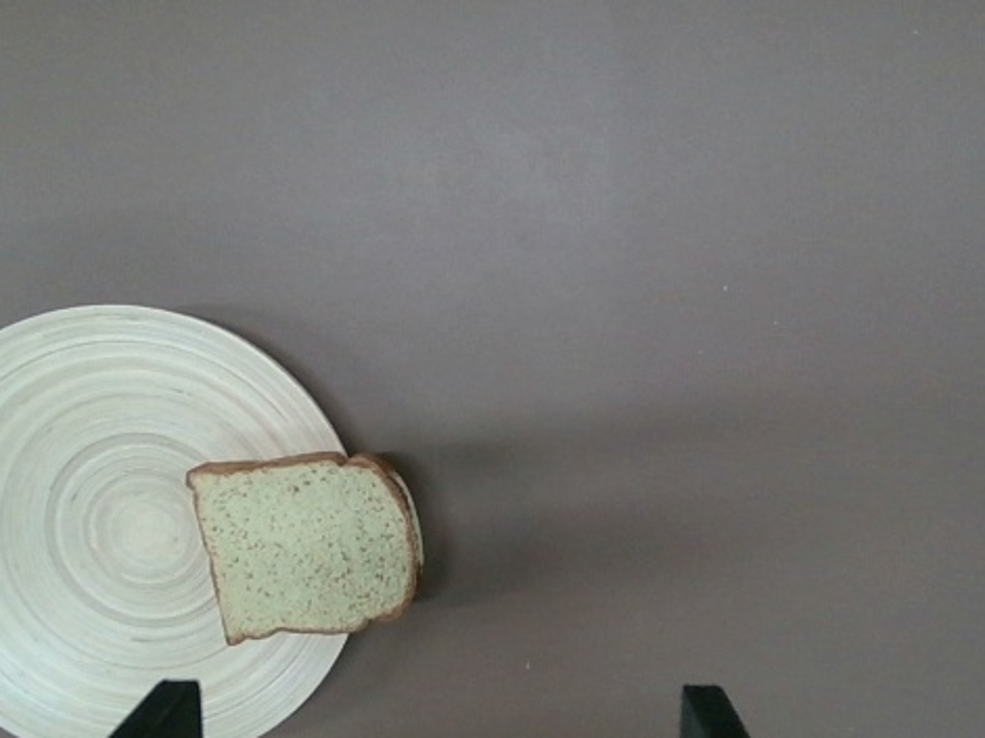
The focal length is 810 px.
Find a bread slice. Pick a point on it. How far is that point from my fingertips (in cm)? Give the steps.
Where the fingertips would meet: pixel (445, 700), depth ≈ 16.4 cm
Bread slice: pixel (310, 536), depth ≈ 48.6 cm
Ahead = object depth - fingertip depth = 48.6 - 16.4 = 32.2 cm
Right of the fingertips ≈ -10.1 cm
Down from the fingertips ≈ 2.3 cm
Straight-line distance = √(ahead² + right² + down²) = √(32.2² + (-10.1)² + 2.3²) = 33.8 cm
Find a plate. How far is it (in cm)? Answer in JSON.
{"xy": [44, 557], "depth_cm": 52.9}
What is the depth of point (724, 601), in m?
0.539
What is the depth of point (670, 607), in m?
0.540
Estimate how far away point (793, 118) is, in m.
0.496
